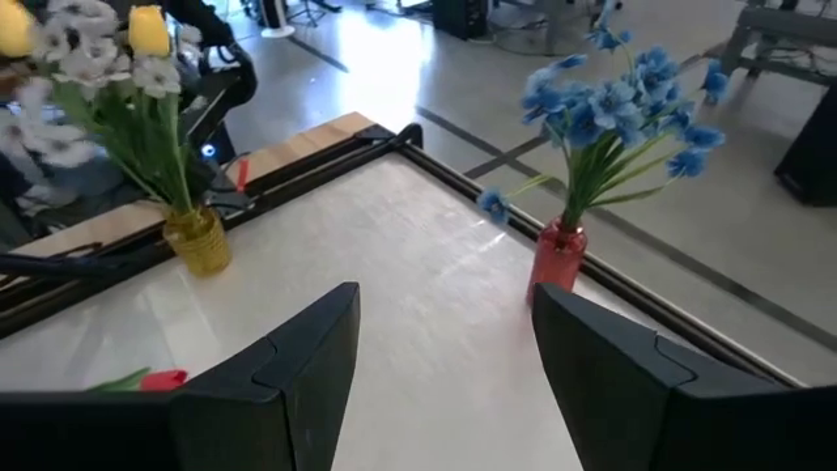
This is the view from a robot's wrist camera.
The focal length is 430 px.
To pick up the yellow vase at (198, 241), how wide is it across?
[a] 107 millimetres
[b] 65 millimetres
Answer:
[b] 65 millimetres
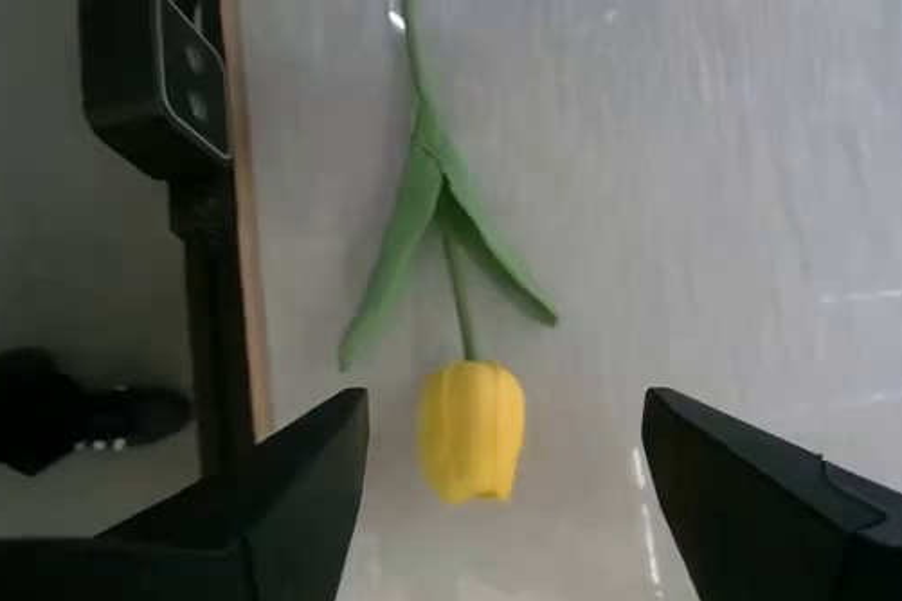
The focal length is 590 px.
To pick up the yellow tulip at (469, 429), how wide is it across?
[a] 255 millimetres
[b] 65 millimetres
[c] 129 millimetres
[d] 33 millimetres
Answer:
[d] 33 millimetres
